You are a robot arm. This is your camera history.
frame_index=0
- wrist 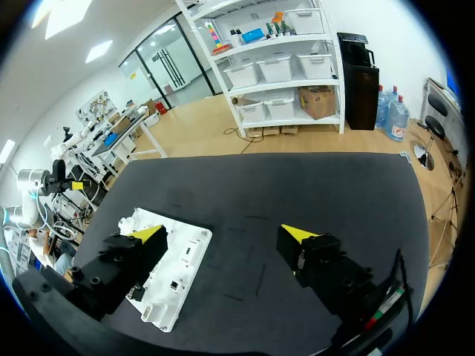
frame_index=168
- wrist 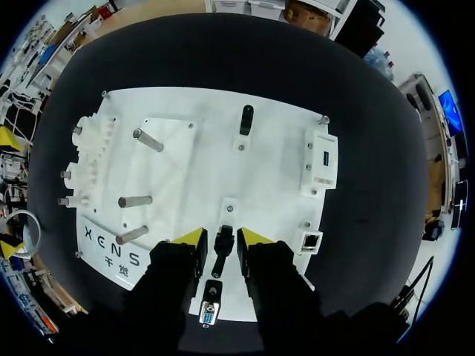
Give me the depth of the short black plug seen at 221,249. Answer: From the viewpoint of this photo, the short black plug seen at 221,249 is 3.6 in away.
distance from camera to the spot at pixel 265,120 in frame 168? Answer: The z-distance from the camera to the spot at pixel 265,120 in frame 168 is 5.7 in.
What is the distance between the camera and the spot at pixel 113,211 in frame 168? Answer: The z-distance from the camera to the spot at pixel 113,211 in frame 168 is 5.3 in.
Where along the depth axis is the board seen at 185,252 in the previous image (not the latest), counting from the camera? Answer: The distance between the lens and the board seen at 185,252 in the previous image (not the latest) is 10.4 in.
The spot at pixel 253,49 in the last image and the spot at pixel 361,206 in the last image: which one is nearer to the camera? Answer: Depth-wise, of the spot at pixel 253,49 in the last image and the spot at pixel 361,206 in the last image, the nearer is the spot at pixel 361,206 in the last image.
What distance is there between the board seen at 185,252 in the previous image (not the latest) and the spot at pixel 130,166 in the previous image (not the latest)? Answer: The 3D distance between the board seen at 185,252 in the previous image (not the latest) and the spot at pixel 130,166 in the previous image (not the latest) comes to 25.5 in.
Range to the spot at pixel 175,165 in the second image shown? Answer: Looking through the camera, the spot at pixel 175,165 in the second image shown is about 5.4 in away.
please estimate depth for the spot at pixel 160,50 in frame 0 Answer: The distance from the camera to the spot at pixel 160,50 in frame 0 comes out to 89.2 in.
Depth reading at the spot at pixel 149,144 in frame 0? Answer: The spot at pixel 149,144 in frame 0 sits 100.0 in from the camera.
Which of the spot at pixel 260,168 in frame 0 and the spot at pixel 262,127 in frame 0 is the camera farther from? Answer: Of the spot at pixel 260,168 in frame 0 and the spot at pixel 262,127 in frame 0, the more distant from the viewpoint is the spot at pixel 262,127 in frame 0.
